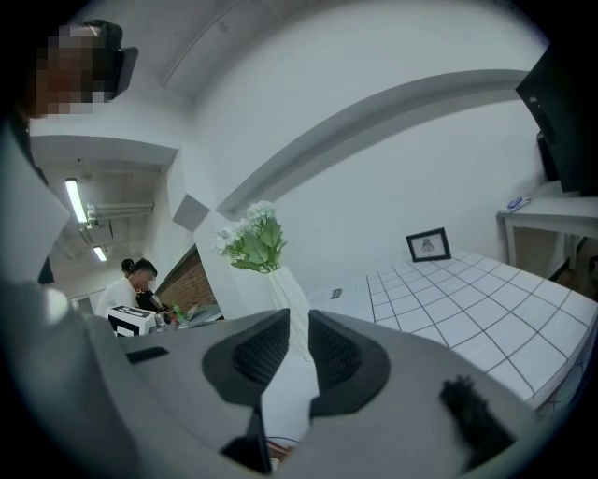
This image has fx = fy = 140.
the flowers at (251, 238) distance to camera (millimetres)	264
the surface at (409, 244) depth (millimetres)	482
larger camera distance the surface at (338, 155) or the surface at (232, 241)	surface at (338, 155)
